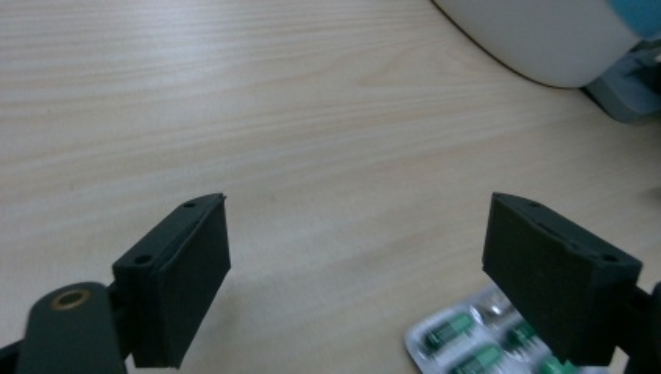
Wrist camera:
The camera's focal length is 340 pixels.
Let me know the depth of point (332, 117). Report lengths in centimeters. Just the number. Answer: 17.6
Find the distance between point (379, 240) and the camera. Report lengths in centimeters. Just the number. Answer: 14.4
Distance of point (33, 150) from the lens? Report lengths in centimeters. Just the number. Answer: 13.6
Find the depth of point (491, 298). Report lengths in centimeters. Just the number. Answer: 13.8
